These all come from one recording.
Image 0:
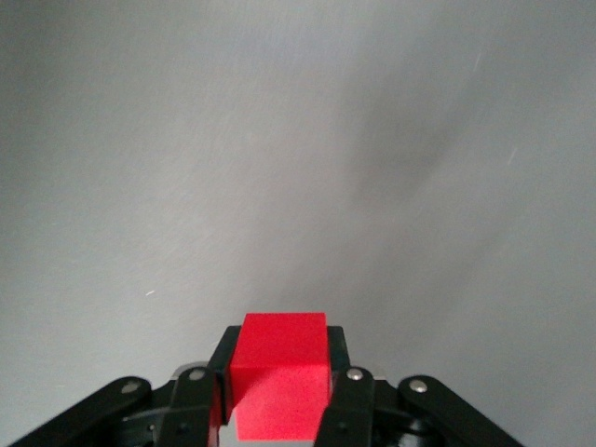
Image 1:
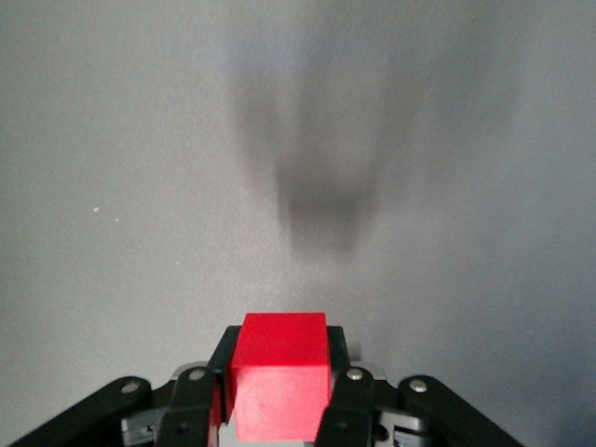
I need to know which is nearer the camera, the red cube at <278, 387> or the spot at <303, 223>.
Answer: red cube at <278, 387>
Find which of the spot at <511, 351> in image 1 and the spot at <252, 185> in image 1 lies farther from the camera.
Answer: spot at <511, 351> in image 1
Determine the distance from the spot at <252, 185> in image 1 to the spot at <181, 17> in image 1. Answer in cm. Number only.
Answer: 9.0
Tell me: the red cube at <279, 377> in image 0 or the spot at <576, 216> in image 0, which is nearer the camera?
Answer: red cube at <279, 377> in image 0
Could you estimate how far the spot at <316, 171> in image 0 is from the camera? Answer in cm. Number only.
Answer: 25.6
